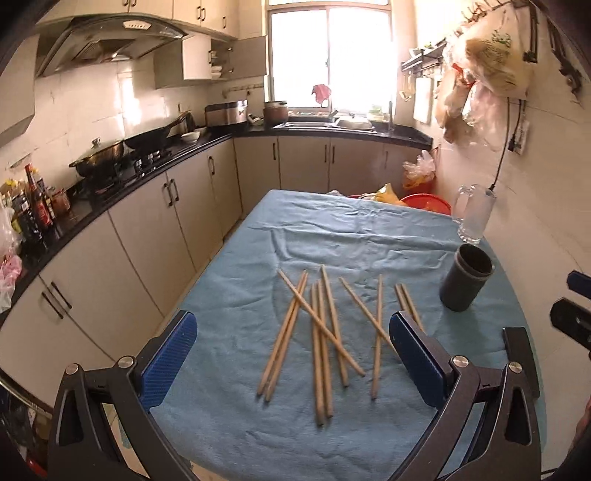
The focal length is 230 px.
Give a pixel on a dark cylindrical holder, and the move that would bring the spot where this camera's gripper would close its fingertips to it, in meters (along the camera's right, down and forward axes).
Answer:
(466, 282), offset (0.286, 0.024, 0.164)

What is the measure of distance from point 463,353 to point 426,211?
1.584ft

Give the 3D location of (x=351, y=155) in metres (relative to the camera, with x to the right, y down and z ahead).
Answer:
(0.394, -0.621, 1.442)

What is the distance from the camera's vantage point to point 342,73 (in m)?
1.56

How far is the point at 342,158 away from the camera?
1470mm

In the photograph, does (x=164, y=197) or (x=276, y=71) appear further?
(x=276, y=71)

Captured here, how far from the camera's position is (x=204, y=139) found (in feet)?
4.49

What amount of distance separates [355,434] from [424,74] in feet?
6.34

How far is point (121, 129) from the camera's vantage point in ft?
3.36

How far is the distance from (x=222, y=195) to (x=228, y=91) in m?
1.15

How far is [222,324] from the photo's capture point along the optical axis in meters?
0.33

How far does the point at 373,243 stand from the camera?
49.8cm

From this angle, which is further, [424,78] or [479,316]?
[424,78]

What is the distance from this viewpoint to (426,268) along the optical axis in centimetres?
42.7

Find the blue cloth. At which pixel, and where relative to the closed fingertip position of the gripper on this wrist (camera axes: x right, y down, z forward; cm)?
[240,289], offset (-9.4, 4.1, 26.1)

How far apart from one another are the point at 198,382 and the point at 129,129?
1636 mm

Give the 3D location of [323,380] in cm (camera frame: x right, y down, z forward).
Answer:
(3.9, 17.4, 25.7)

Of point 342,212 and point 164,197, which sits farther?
point 164,197

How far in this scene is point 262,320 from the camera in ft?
1.12
